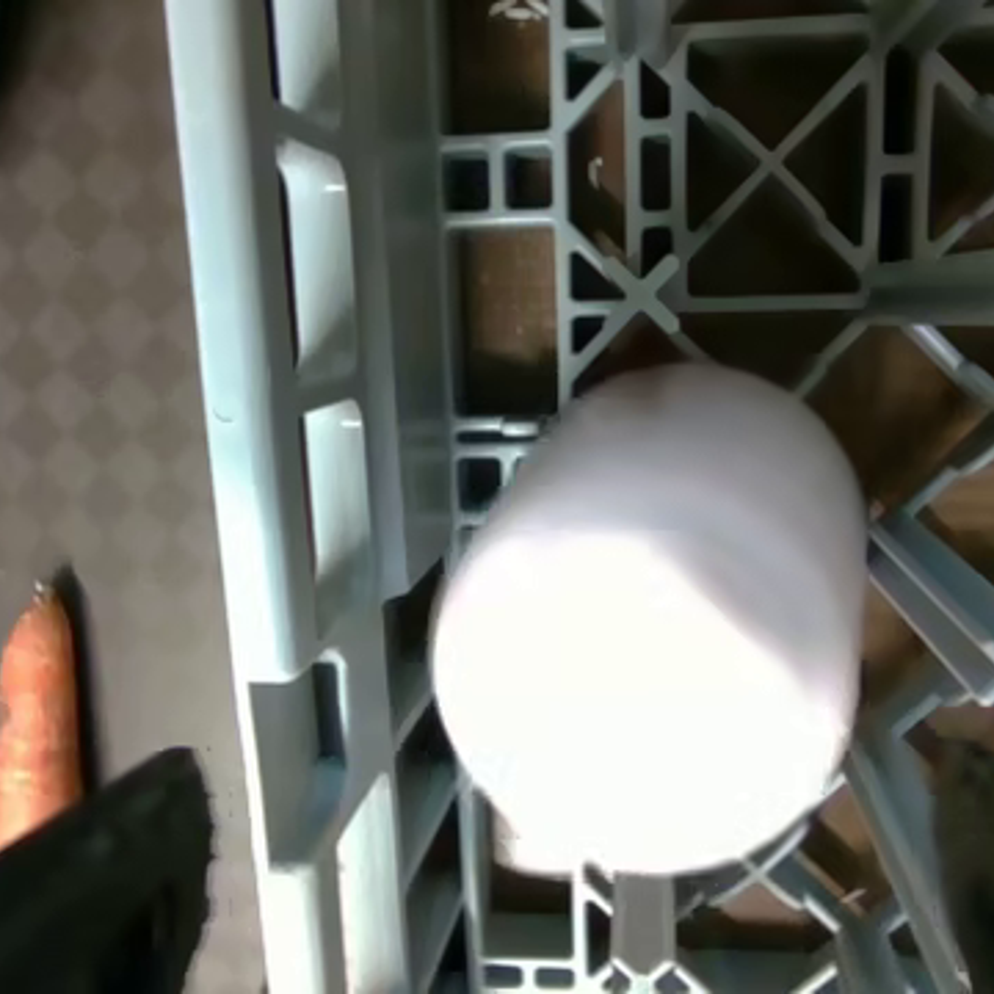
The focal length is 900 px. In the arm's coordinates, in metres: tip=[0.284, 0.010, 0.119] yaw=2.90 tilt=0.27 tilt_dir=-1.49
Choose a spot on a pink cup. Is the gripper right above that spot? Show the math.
Pink cup: at (661, 622)
Spot straight below the gripper: (567, 729)
Gap right in the picture ≈ 0.012 m
Gap up in the picture ≈ 0.015 m
Picture right, in the arm's axes = (cos(yaw), sin(yaw)) = (cos(2.90), sin(2.90)) = (-0.971, 0.239)
Picture up, in the arm's axes = (-sin(yaw), cos(yaw)) = (-0.239, -0.971)
Move = gap right × picture right + gap up × picture up = 0.012 × (-0.971, 0.239) + 0.015 × (-0.239, -0.971) = (-0.015, -0.012) m
New position = tip + move = (0.284, 0.010) + (-0.015, -0.012) = (0.269, -0.002) m
Distance to move = √((-0.015)² + (-0.012)²) = 0.019 m
Lined up (within 0.02 m)? 0.019 < 0.02, so yes
